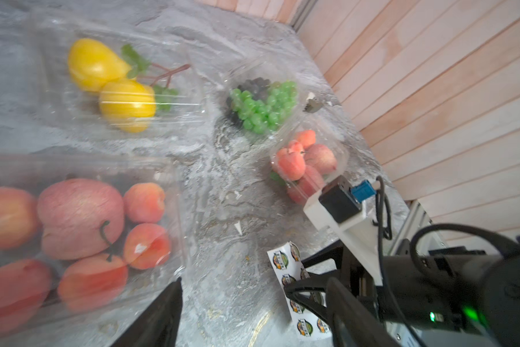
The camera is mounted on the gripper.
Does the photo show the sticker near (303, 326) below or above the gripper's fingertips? Below.
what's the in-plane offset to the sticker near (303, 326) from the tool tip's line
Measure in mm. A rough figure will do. Right 63 mm / down 176 mm.
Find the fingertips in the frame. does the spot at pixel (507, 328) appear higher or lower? Lower.
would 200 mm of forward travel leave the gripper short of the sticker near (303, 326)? No.
